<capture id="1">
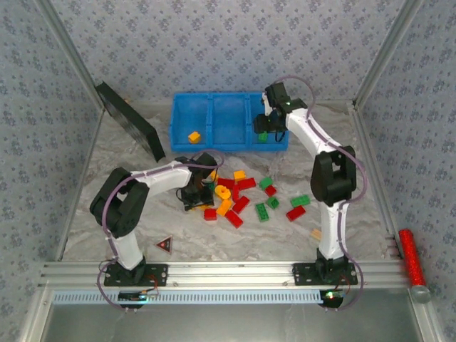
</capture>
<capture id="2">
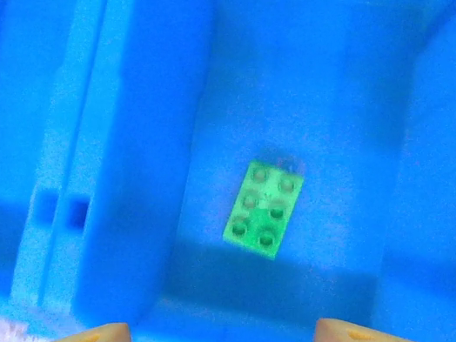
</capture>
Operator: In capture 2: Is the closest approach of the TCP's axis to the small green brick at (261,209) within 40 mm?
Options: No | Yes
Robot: Yes
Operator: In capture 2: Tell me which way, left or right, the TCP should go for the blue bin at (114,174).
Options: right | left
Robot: left
